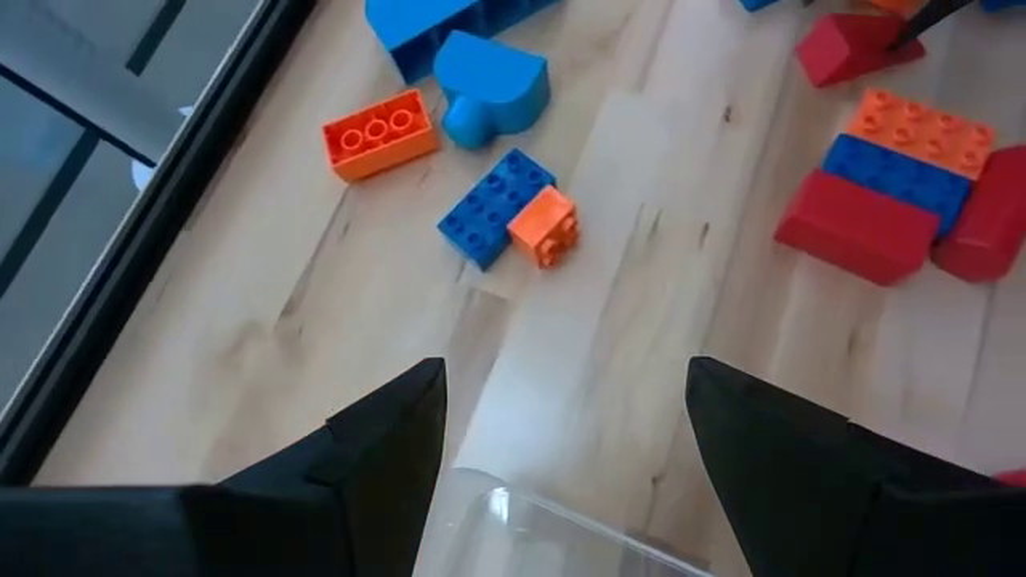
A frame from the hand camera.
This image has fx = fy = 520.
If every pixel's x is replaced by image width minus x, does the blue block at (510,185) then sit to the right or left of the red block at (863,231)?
right
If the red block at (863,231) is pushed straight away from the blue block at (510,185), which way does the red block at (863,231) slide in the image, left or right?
right
